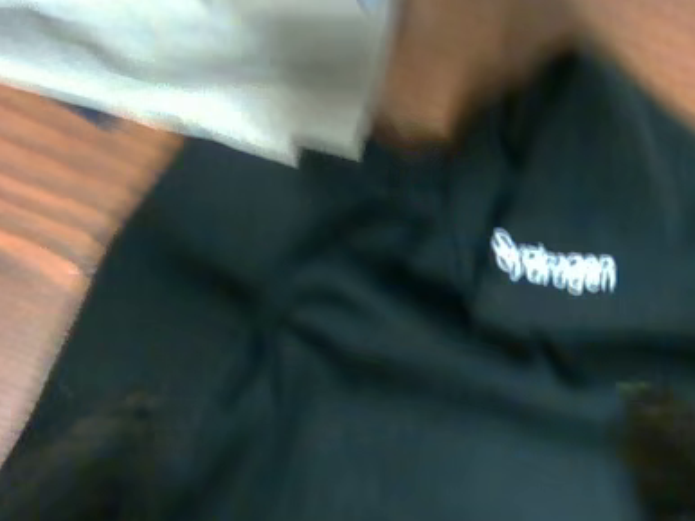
| the black cloth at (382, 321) camera depth | 9.6 inches |
| TCP lateral offset to the black cloth | left by 0.1 inches |
